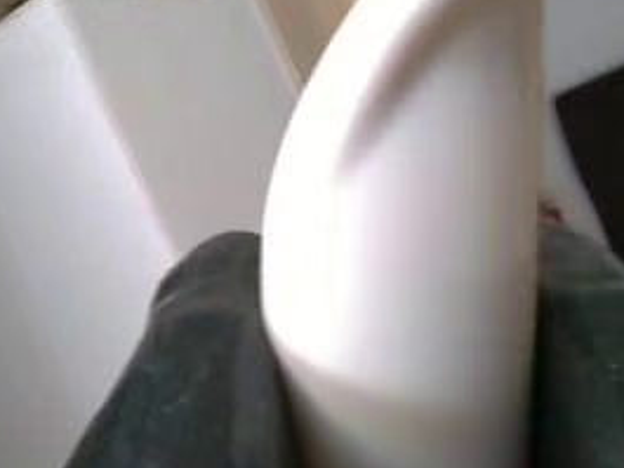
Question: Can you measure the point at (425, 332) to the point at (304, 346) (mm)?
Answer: 10 millimetres

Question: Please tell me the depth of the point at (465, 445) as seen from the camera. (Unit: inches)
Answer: 2.7 inches

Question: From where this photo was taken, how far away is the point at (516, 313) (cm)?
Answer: 6.9 centimetres

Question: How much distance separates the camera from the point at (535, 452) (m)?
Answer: 0.072 metres

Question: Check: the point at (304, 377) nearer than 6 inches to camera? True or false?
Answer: True

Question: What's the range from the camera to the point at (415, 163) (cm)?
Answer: 6.5 centimetres

